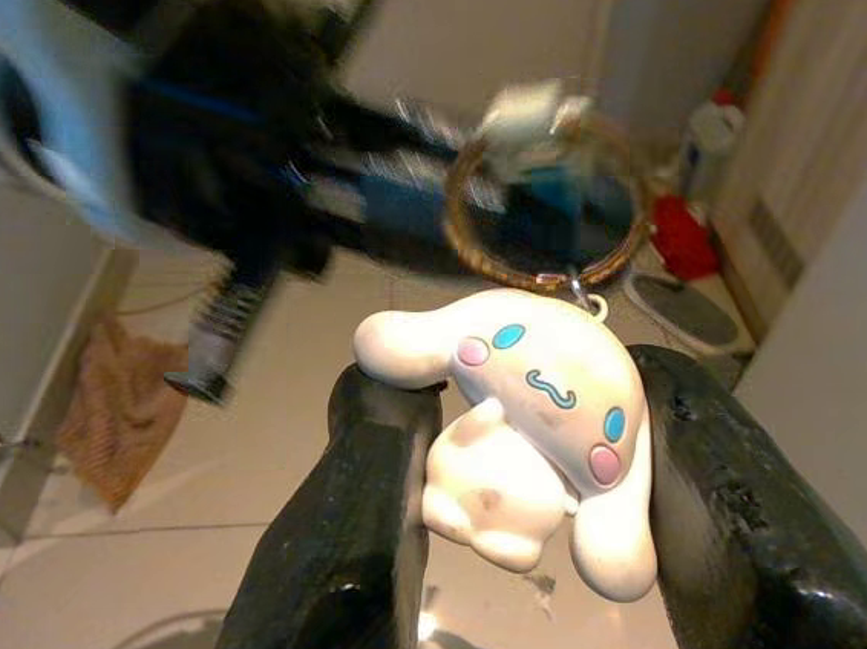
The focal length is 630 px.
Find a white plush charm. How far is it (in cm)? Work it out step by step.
Location: (552, 443)
Edge pixels: (428, 472), (649, 427)
Span in the image = √((649 - 428)² + (472 - 427)²) = 226 px
True span ≈ 3.0 cm
Distance = focal length × true span / span in the image = 630 × 3.0 / 226 = 8.4 cm
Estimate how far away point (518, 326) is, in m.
0.082
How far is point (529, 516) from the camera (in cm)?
8.3
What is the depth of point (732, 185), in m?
1.127
